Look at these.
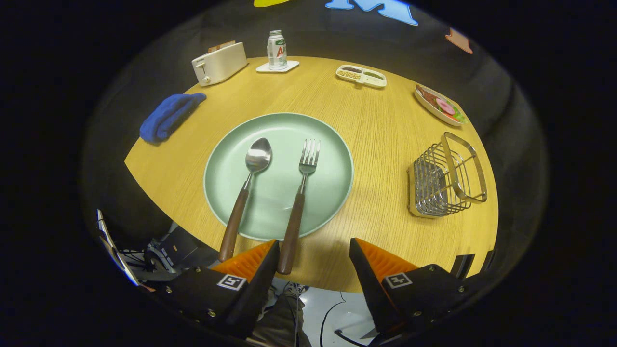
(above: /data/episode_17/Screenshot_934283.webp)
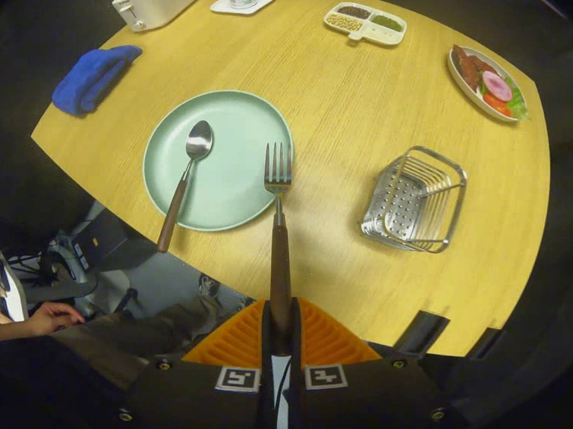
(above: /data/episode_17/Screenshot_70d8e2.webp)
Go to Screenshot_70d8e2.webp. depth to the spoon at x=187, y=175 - 30 cm
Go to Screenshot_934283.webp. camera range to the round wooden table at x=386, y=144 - 25 cm
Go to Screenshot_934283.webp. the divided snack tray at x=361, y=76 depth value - 36 cm
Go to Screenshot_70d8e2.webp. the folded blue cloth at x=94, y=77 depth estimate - 29 cm
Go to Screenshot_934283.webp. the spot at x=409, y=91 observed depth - 38 cm
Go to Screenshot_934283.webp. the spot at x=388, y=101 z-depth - 33 cm
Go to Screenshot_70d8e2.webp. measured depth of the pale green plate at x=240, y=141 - 32 cm
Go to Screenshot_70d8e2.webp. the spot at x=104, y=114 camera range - 35 cm
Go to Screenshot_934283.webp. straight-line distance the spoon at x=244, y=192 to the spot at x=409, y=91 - 60 cm
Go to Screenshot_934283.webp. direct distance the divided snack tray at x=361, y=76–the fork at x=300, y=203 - 46 cm
